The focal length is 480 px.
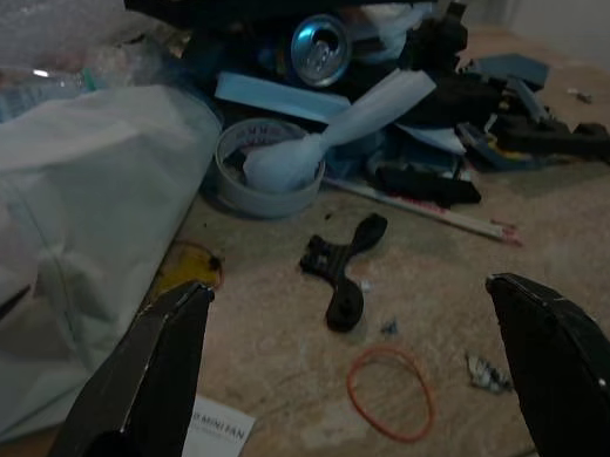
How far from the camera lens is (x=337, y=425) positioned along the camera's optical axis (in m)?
0.244

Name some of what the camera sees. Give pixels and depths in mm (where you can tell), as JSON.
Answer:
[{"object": "black bracket", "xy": [341, 271], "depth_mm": 329}, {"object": "orange rubber band", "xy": [391, 391]}]

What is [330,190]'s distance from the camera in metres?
0.419

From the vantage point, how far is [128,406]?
6.8 cm

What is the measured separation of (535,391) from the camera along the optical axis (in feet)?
0.292

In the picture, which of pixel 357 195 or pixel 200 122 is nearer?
pixel 200 122

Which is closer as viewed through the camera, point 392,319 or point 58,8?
point 392,319

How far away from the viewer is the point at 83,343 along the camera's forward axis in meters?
0.207

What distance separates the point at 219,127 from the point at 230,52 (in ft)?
0.278

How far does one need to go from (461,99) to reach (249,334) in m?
0.352

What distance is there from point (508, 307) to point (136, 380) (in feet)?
0.249

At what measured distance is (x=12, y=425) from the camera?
0.626ft

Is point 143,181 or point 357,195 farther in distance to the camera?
point 357,195

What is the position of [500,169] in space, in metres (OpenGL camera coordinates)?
(0.197, 0.060, -0.474)

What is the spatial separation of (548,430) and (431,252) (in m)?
0.290

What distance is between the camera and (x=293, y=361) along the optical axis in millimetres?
272

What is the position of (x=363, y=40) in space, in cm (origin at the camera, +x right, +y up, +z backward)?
(5.8, 18.7, -46.5)

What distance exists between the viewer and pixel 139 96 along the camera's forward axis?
0.319 meters
